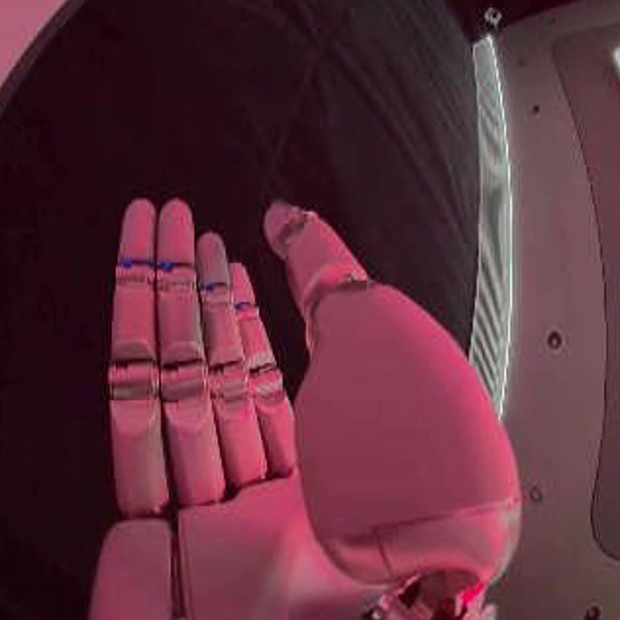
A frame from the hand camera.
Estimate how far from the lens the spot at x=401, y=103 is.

90.9 cm

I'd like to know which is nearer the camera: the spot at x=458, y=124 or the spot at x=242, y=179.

the spot at x=242, y=179

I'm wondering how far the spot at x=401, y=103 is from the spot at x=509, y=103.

143.3 cm

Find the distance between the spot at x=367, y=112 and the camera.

79.7 cm

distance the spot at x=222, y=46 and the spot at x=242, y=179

29.2 cm

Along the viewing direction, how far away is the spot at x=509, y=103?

146.5 cm

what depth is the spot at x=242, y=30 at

53.0 cm

